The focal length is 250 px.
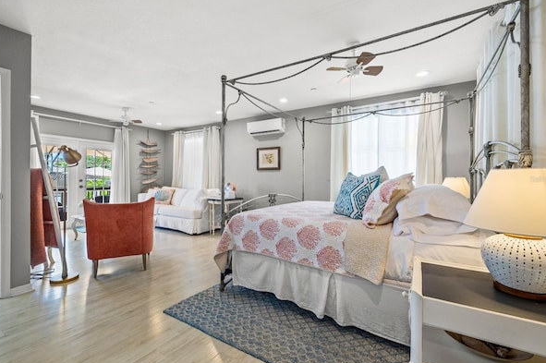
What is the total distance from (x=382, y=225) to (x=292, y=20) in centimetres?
191

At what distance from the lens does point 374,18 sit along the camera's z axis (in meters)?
2.19

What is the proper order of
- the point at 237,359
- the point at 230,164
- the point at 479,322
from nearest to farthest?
1. the point at 479,322
2. the point at 237,359
3. the point at 230,164

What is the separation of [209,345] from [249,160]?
14.5 feet

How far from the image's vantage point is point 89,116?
18.2ft

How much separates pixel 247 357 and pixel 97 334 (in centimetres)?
110

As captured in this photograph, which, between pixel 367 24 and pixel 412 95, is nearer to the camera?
pixel 367 24

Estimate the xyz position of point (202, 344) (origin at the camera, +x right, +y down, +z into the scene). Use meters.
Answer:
(-0.48, 1.11, 1.70)

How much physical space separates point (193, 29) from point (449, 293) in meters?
2.71

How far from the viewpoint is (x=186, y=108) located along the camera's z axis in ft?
16.3

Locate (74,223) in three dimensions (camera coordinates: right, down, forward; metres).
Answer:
(-3.68, 0.77, 4.50)

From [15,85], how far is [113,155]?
3.96 meters

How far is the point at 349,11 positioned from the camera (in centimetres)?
210

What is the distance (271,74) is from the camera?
3345 mm

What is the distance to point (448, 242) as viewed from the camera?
1590 mm

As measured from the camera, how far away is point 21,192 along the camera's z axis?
7.72 feet

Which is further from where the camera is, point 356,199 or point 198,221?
point 198,221

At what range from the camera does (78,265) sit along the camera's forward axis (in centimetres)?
310

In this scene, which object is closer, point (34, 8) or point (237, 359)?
point (237, 359)

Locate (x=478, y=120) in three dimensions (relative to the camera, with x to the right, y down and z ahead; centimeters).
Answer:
(211, -63, 261)

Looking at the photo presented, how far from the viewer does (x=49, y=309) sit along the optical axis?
2050 mm

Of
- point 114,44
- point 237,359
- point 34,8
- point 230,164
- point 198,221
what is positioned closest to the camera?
point 237,359

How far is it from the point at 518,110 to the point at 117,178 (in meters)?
6.86
